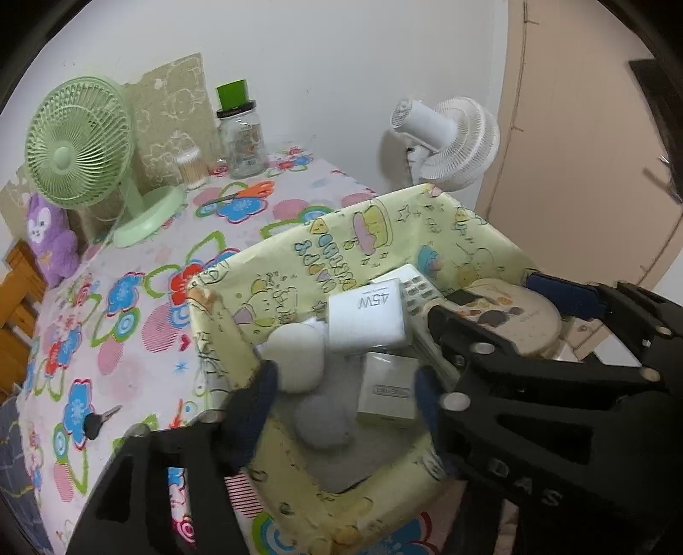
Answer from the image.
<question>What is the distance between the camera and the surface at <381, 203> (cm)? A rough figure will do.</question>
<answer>The depth is 18 centimeters.</answer>
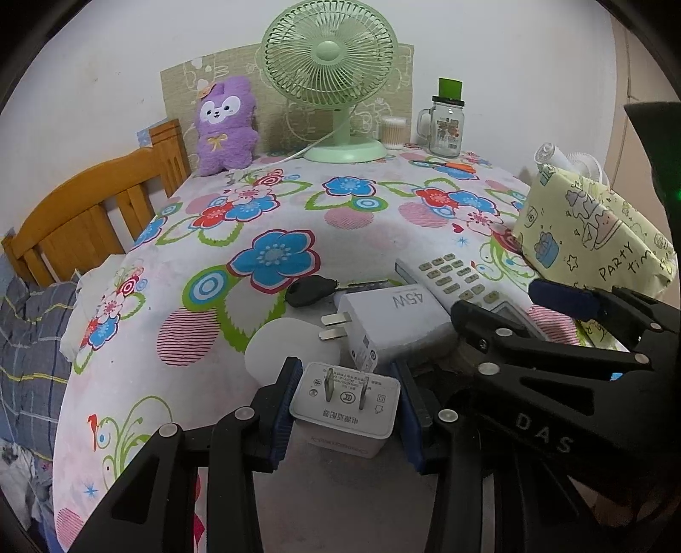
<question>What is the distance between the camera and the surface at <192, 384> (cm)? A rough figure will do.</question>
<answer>The depth is 14 centimeters.</answer>
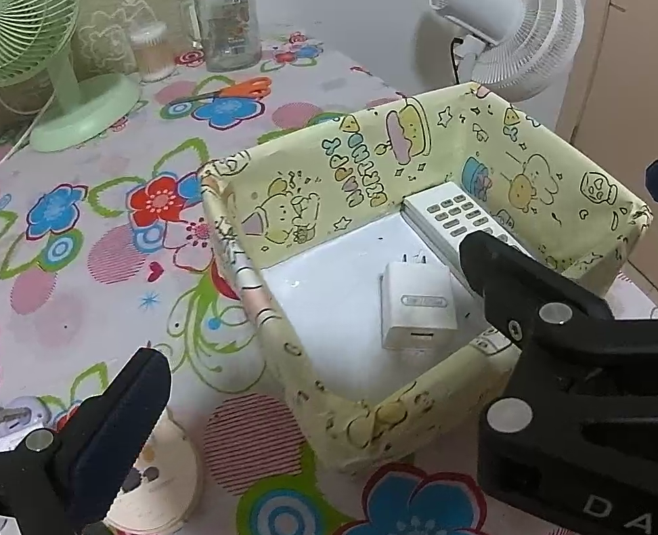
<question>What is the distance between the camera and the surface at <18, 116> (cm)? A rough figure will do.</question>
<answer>The depth is 49 centimeters.</answer>
